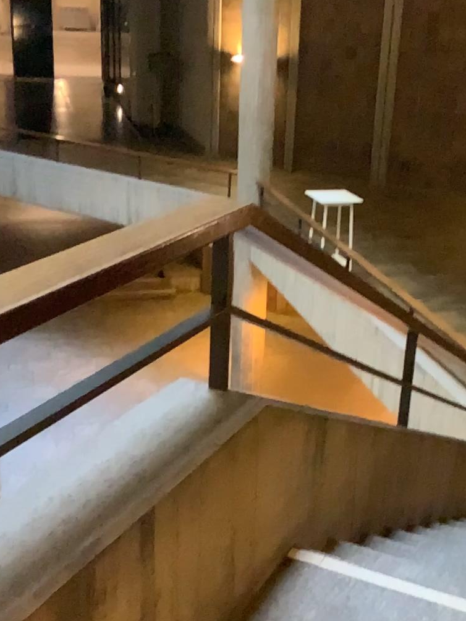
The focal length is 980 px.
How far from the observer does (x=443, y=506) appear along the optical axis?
12.3 ft

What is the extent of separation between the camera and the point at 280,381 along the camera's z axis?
2652 mm

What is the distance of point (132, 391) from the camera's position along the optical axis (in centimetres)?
226

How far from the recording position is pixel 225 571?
2.20m

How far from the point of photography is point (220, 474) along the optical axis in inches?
81.9

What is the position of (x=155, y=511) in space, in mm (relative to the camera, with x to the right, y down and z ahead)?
(-142, 370, 1813)

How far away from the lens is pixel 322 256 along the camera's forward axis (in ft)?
8.65

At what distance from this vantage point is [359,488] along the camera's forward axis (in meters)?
3.11

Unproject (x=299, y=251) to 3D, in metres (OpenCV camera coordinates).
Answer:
(0.18, -0.16, 2.63)

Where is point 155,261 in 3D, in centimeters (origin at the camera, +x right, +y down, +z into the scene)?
(-14, -9, 182)

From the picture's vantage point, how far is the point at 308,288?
289 cm

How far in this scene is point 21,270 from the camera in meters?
1.55
